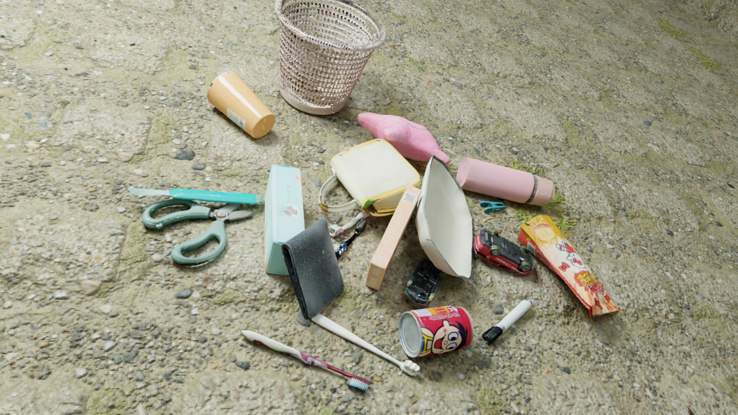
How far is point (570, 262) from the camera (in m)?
0.919
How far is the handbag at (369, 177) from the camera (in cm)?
95.7
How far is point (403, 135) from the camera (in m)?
1.047
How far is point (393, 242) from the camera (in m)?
0.830
